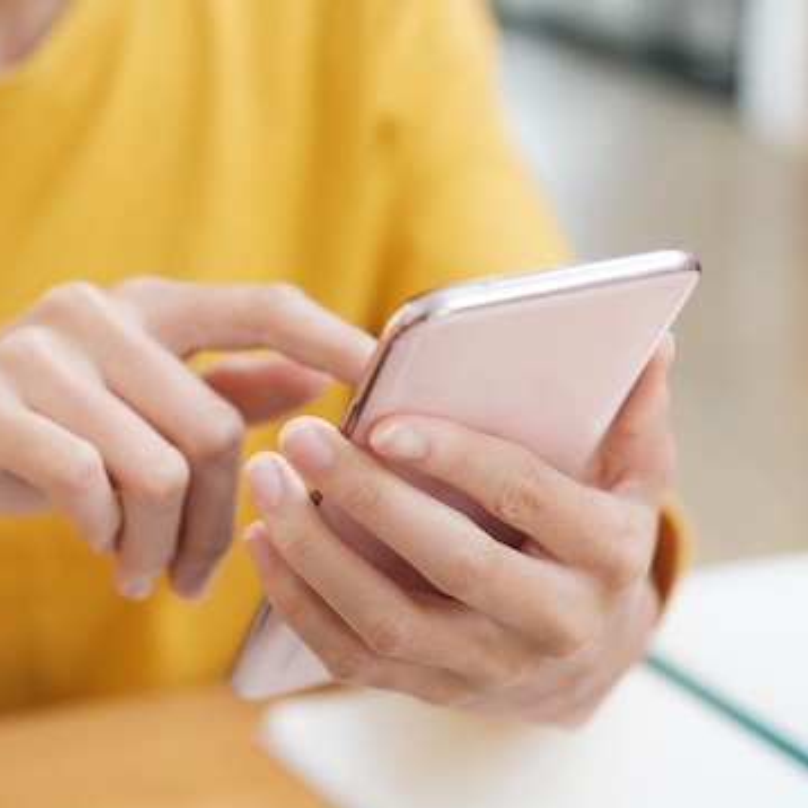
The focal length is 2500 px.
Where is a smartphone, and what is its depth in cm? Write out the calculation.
Position in the image: (493, 389)
Edge pixels: (231, 669), (669, 249)
Span in pixels = √((669 − 231)² + (669 − 249)²) = 607 px
Physical span ≈ 13.8 cm
Distance from the camera = focal length × physical span / span in pixels = 2500 × 13.8 / 607 = 56.8 cm
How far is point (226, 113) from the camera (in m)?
0.840
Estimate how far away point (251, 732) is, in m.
0.736
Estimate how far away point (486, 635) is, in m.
0.600
